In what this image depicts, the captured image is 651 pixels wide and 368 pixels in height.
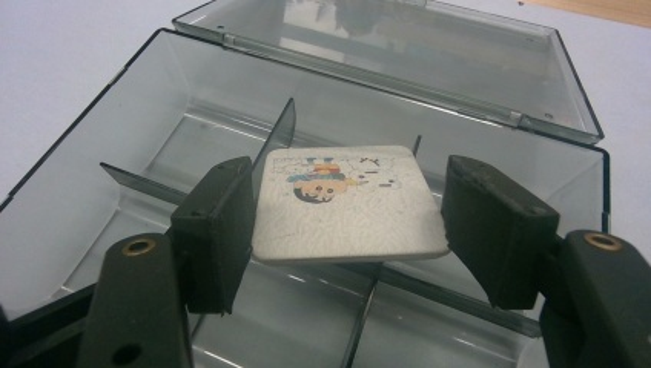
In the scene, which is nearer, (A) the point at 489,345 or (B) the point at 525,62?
(A) the point at 489,345

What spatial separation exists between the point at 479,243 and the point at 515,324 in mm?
58

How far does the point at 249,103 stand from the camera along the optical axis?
6.66 inches

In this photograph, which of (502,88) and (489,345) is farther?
(502,88)

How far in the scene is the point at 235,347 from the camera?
4.91 inches

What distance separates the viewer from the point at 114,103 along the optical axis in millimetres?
131

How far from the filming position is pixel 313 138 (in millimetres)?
164

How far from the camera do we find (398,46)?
8.14 inches

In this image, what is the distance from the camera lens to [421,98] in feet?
0.419

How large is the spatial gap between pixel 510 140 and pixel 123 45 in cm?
22.1

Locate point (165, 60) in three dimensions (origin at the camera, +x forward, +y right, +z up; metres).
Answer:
(0.148, -0.072, 0.055)

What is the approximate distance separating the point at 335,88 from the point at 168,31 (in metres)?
0.077

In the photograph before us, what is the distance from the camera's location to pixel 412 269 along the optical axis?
13.9 centimetres

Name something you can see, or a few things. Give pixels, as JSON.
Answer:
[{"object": "hinged lid flipped open", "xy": [369, 65]}]

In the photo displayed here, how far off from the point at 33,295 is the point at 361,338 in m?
0.123

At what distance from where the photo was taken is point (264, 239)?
0.092 metres

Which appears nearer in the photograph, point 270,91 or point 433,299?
point 433,299

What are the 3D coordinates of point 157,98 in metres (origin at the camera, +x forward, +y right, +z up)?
(0.152, -0.076, 0.039)
